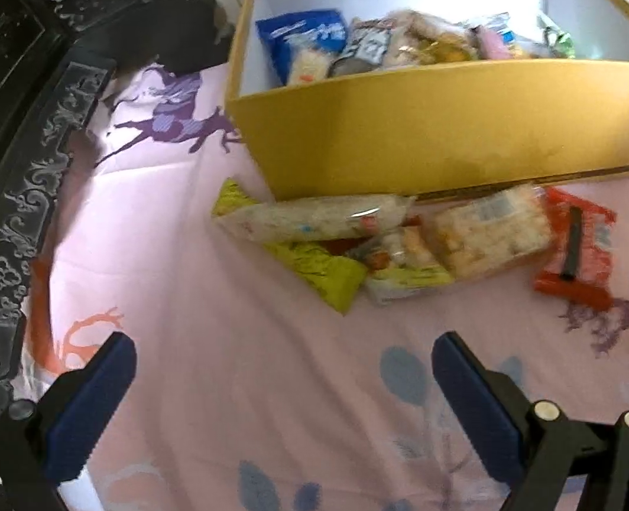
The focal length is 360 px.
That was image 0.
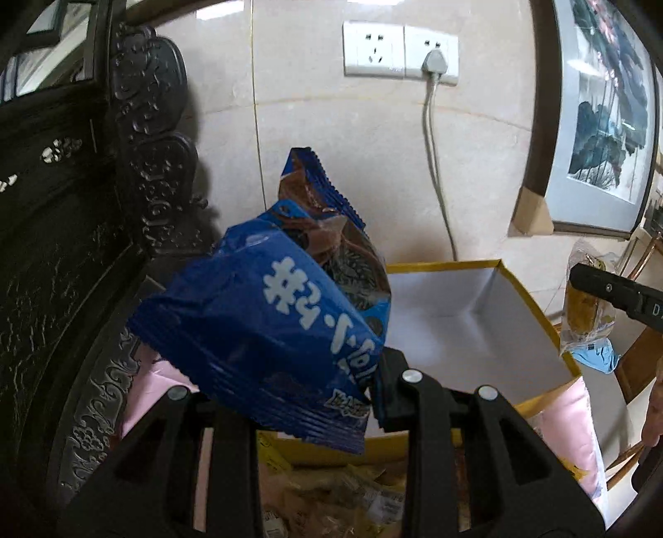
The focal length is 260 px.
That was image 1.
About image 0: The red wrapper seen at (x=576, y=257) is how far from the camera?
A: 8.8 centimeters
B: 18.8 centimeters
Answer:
B: 18.8 centimeters
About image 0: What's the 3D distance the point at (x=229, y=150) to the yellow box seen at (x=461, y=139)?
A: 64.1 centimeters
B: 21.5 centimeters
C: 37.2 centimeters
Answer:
B: 21.5 centimeters
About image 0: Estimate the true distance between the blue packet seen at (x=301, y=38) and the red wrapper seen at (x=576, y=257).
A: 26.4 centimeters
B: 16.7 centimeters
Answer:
A: 26.4 centimeters
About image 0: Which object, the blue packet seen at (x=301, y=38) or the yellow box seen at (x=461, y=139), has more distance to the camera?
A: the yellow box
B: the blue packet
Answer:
B: the blue packet
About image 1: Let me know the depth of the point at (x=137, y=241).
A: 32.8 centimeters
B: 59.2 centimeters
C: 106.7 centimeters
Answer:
A: 32.8 centimeters
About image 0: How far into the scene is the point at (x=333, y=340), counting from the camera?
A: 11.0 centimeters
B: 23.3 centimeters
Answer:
B: 23.3 centimeters
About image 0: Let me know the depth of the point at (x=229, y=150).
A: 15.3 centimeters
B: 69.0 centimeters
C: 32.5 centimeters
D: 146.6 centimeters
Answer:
C: 32.5 centimeters
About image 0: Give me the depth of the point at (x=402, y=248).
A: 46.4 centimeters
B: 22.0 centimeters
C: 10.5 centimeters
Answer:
B: 22.0 centimeters
